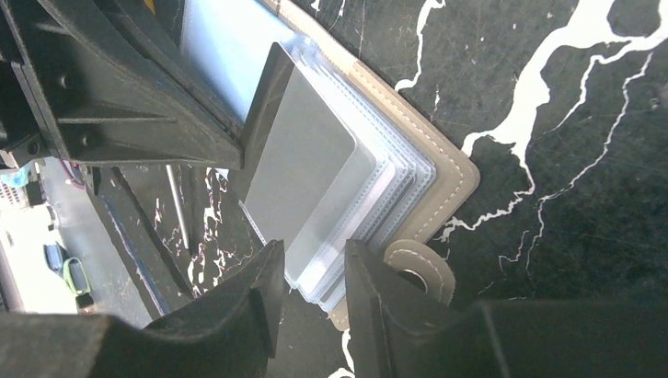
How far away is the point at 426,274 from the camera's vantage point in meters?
0.129

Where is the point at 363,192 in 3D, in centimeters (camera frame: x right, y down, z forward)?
(1.0, 0.1, 13.3)

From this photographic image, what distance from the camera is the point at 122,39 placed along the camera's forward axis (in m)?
0.157

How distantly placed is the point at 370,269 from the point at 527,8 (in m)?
0.076

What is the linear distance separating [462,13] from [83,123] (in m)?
0.156

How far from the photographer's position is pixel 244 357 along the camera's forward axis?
0.215ft

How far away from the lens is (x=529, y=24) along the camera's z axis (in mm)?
99

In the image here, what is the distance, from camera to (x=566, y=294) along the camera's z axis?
109 mm

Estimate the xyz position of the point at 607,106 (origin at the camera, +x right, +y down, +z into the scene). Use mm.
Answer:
(62, -19, 92)

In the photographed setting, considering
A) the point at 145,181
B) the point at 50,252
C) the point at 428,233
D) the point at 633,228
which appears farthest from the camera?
the point at 50,252

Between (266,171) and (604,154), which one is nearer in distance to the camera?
(604,154)

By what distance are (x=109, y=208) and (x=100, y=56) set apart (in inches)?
15.03

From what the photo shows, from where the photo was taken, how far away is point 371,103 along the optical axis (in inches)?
5.27

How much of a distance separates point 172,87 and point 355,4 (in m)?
0.085

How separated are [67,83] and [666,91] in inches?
7.82

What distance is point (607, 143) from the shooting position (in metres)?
0.094

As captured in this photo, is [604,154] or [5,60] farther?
[5,60]

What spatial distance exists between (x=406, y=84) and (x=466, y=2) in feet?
0.095

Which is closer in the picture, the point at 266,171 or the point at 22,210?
the point at 266,171

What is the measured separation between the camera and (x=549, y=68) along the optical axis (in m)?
0.098

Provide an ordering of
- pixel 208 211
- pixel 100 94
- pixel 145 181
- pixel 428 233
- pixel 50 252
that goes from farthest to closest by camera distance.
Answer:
pixel 50 252, pixel 145 181, pixel 208 211, pixel 100 94, pixel 428 233

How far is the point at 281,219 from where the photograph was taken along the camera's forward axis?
0.577 feet

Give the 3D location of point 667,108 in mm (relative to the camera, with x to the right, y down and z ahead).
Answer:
(69, -17, 85)
